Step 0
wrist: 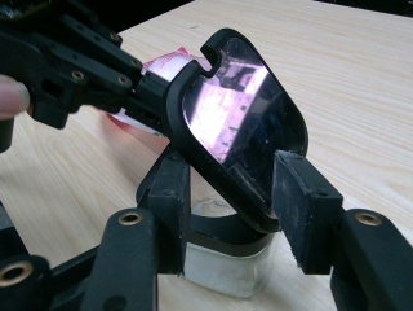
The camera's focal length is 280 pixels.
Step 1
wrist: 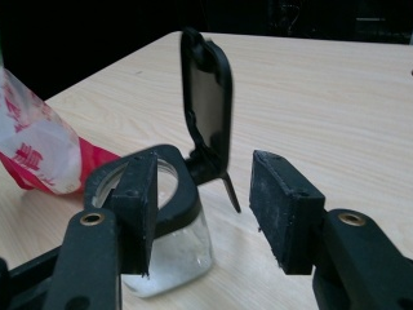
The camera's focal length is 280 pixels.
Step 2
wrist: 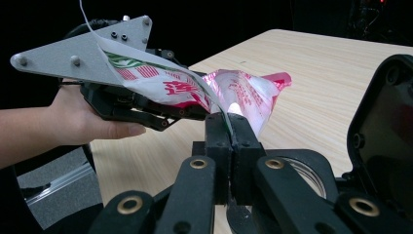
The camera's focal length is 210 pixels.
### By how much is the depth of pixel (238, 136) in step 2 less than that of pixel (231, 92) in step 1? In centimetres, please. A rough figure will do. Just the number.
5

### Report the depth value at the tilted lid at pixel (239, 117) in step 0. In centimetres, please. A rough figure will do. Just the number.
12

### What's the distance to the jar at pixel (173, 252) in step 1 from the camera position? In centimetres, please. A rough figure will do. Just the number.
18

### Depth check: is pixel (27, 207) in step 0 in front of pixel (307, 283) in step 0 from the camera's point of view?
No.

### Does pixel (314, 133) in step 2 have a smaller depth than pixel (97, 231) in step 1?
No.

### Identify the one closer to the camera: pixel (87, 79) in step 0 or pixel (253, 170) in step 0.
pixel (253, 170) in step 0

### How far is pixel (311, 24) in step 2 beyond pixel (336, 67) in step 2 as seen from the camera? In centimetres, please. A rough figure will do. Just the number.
97

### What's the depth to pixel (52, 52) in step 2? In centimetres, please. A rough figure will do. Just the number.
13

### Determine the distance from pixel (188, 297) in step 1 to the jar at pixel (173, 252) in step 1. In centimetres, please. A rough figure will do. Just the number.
5

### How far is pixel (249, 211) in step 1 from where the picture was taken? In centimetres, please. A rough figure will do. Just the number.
26

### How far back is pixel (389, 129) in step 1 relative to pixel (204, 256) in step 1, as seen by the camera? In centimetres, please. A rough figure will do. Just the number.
11

